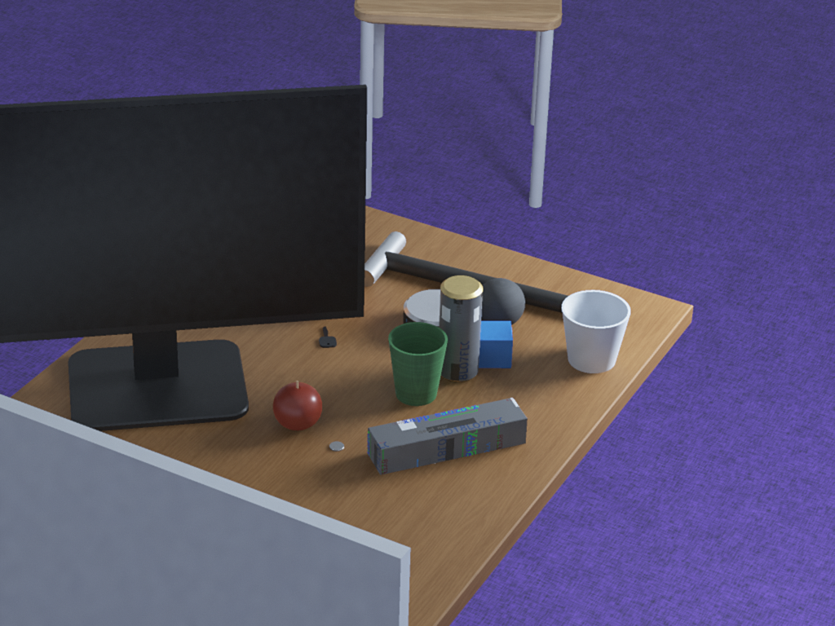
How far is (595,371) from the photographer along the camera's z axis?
8.803 feet

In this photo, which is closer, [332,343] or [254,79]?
[332,343]

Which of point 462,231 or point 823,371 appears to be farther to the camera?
point 462,231

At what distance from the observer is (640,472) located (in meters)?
3.824

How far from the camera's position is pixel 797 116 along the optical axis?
16.408 ft

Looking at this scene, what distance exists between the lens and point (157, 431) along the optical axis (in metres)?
2.557

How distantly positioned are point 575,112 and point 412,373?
250.2 cm

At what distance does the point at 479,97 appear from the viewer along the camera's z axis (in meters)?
5.038

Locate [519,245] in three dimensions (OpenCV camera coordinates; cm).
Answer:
(21.9, -14.5, 447.3)

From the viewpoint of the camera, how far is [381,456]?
248.1 cm

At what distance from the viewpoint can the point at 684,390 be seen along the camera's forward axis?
13.269 feet

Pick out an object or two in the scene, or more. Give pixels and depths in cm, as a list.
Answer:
- can (461, 327): 260.9 cm
- cup (417, 361): 256.6 cm

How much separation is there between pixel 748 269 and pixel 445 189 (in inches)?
27.97

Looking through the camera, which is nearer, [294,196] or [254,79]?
[294,196]

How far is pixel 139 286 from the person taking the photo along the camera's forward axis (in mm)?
2542

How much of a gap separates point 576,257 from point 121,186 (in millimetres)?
2097

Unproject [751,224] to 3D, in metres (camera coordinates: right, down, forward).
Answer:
(0.735, -0.195, 4.573)

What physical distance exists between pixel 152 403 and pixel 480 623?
3.494 ft
